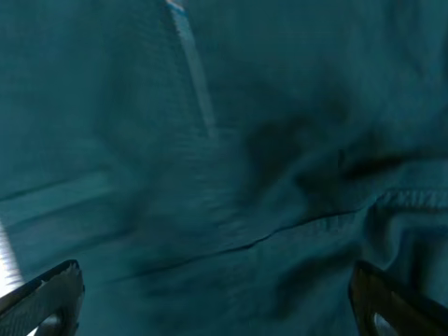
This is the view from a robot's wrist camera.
1. how far left right up down to get on the dark fabric at (302,157)
A) 46 mm left, then 5 mm up B) 46 mm right, then 5 mm up
B
2. Question for the scene: gripper goes 40 mm ahead in its facing direction — is the dark fabric at (302,157) still beyond it?
A) Yes B) No
A
